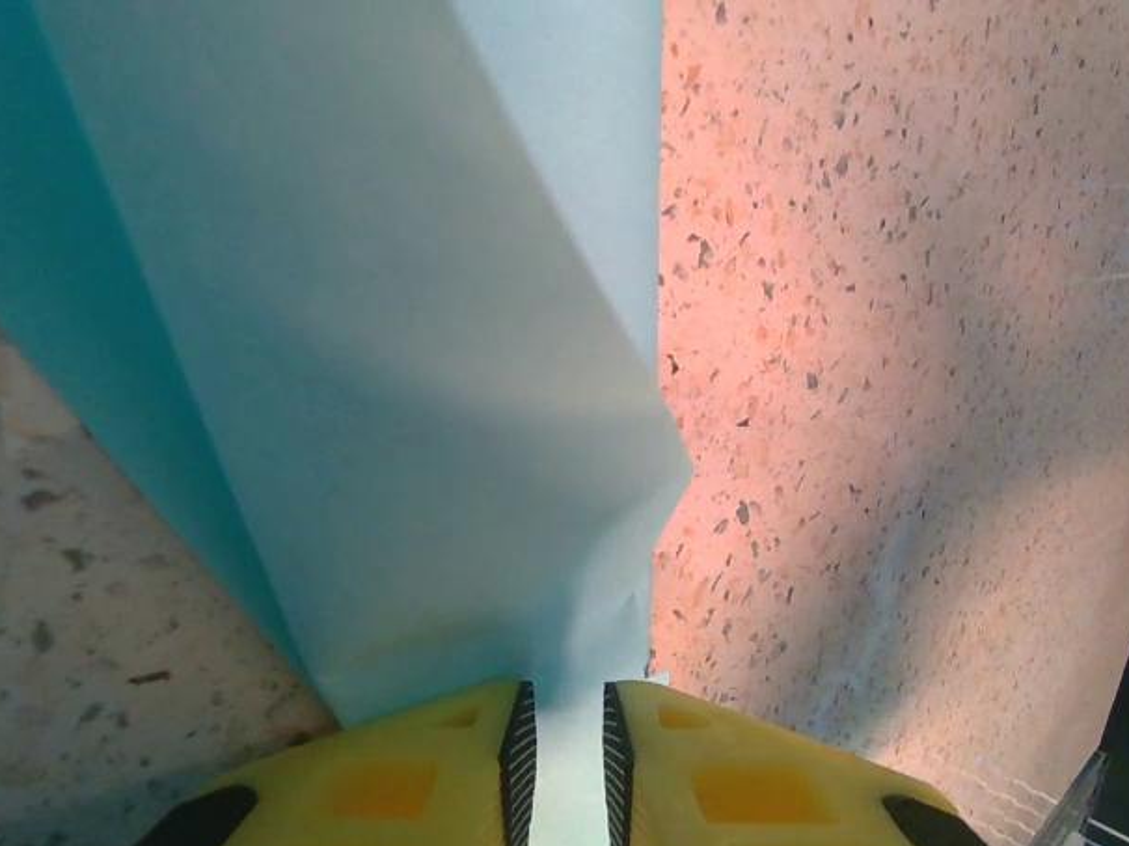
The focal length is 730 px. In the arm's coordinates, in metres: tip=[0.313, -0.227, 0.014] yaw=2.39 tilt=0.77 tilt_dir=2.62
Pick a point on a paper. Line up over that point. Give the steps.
Paper: pixel (390, 246)
Spot straight below the gripper: (541, 694)
Error right in the picture ~ -0.018 m
Error up in the picture ~ 0.059 m
Picture right, in the arm's axes = (cos(yaw), sin(yaw)) = (cos(2.39), sin(2.39)) = (-0.731, 0.683)
Picture up, in the arm's axes = (-sin(yaw), cos(yaw)) = (-0.683, -0.731)
Move = error right * picture right + error up * picture up = -0.018 * (-0.731, 0.683) + 0.059 * (-0.683, -0.731) = (-0.027, -0.055) m
Target = tip + move = (0.313, -0.227) + (-0.027, -0.055) = (0.286, -0.282) m
Distance to move = sqrt((-0.027)**2 + (-0.055)**2) = 0.061 m
Lined up before moving (within 0.02 m)? 0.061 >= 0.02, so no
